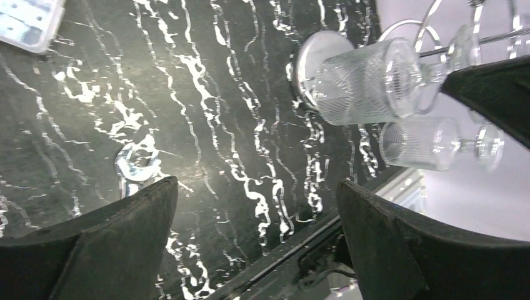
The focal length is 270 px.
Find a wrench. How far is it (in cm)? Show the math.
Location: (135, 174)
Edge pixels: (117, 172), (159, 163)
Apparent size = sqrt((159 - 117)^2 + (172 - 163)^2) = 43 px
Real size: about 5.0 cm
Distance from the camera = focal length * real size / apparent size = 270 * 5.0 / 43 = 31.4 cm
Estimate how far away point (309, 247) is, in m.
0.49
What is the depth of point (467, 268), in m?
0.06
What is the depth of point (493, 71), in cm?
15.2
